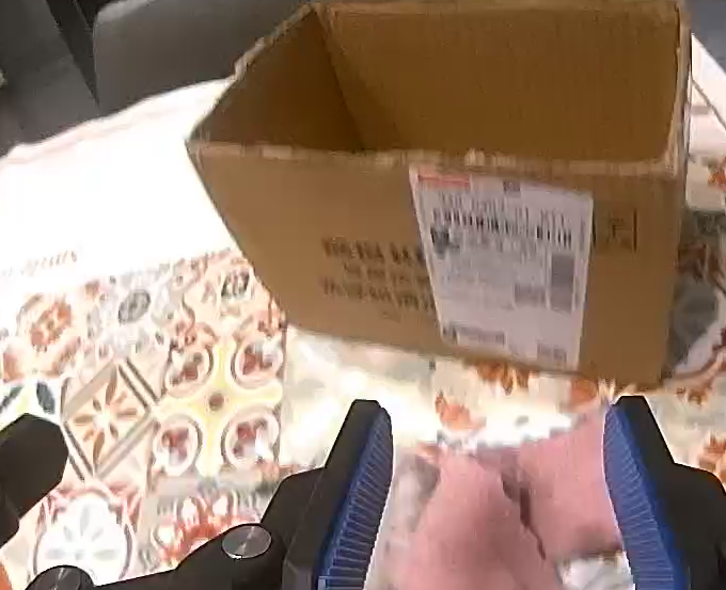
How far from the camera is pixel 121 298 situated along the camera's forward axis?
493 millimetres

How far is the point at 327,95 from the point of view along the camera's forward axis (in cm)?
41.2

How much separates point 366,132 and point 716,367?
0.27 m

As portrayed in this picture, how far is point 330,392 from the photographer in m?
0.38

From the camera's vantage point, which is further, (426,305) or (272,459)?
(272,459)

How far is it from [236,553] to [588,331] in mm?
242

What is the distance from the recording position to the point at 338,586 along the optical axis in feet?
0.27

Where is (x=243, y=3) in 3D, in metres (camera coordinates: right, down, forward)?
(-0.146, -0.321, 0.685)

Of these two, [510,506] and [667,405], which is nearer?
[510,506]

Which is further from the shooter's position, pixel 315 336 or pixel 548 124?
pixel 315 336

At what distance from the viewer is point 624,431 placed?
10.2 centimetres

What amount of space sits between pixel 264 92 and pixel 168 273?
19.2cm

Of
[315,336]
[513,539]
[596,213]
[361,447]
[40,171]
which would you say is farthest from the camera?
[40,171]

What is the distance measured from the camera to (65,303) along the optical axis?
0.51 metres

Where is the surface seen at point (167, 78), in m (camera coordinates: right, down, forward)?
(-0.241, -0.249, 0.731)

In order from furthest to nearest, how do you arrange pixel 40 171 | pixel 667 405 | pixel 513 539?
pixel 40 171
pixel 667 405
pixel 513 539

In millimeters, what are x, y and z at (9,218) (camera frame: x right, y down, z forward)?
(-398, -75, 654)

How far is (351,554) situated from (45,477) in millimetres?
77

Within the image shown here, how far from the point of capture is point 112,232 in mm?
561

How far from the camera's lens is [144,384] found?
0.42 metres

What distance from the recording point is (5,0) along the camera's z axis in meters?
1.53

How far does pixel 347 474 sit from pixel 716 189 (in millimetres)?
379

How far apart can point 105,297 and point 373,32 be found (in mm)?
294
